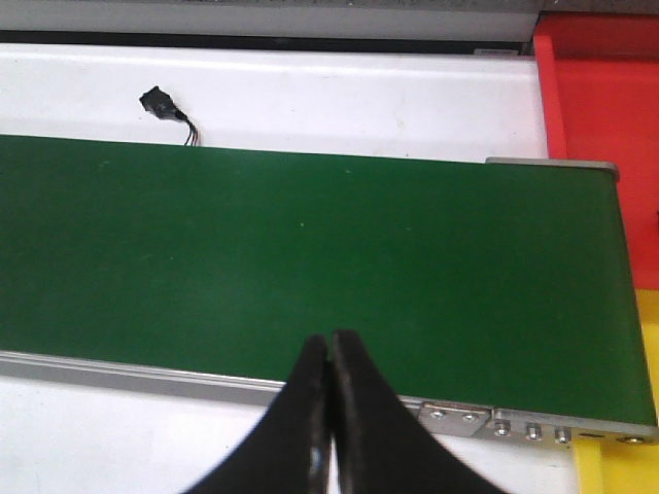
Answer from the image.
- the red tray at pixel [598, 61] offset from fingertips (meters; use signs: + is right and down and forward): (0.227, -0.057, 0.365)
